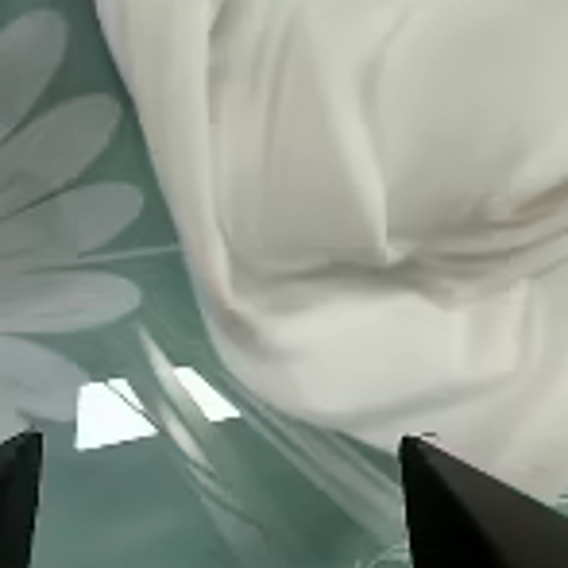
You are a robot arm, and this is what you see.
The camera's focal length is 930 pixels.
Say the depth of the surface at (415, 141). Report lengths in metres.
0.23 m.
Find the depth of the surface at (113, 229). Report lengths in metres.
0.19 m.
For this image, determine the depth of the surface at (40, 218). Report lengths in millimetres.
183 mm.
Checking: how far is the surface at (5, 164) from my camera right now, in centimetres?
17 cm.
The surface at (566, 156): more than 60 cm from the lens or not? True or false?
False.
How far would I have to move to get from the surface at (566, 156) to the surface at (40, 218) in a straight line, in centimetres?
15 cm.
